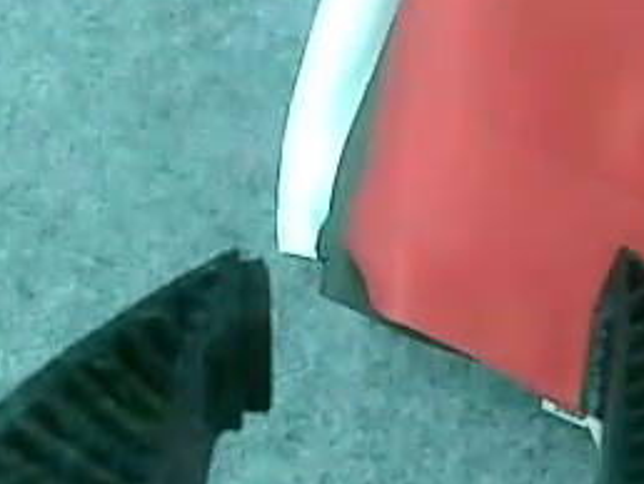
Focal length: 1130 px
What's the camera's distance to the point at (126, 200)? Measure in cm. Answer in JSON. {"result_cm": 29.3}
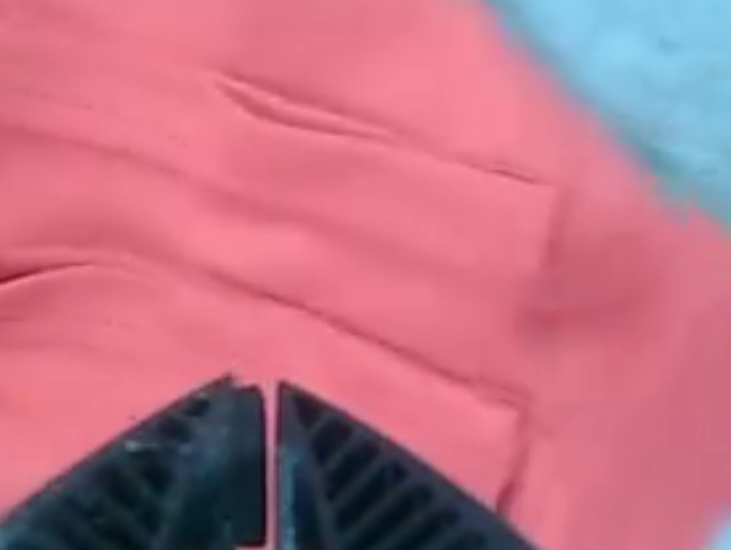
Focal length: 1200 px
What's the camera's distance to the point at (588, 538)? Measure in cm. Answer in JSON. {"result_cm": 22.0}
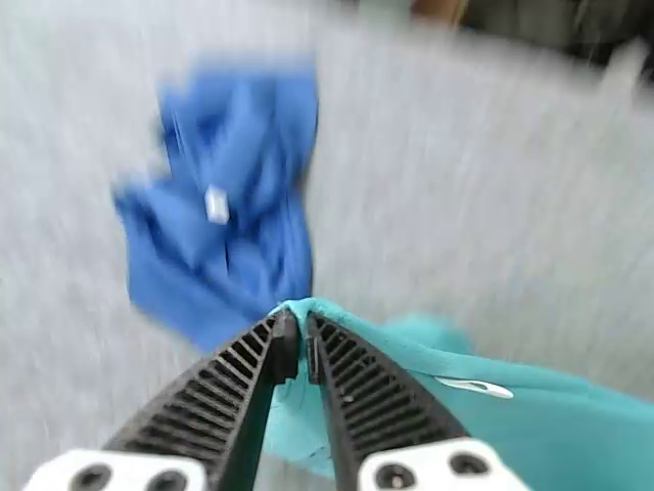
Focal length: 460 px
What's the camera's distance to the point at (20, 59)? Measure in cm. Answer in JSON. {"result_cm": 42.8}
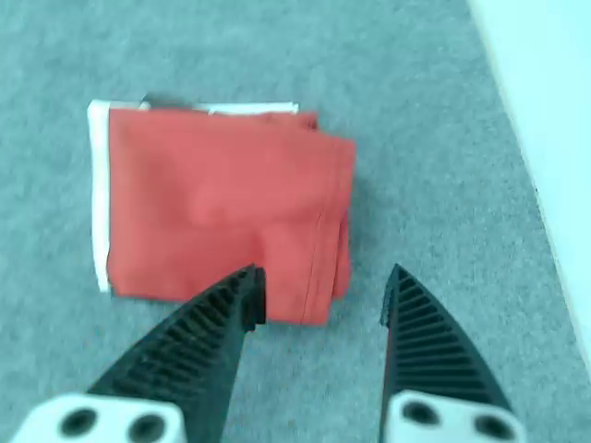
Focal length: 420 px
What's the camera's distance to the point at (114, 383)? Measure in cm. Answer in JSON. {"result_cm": 8.2}
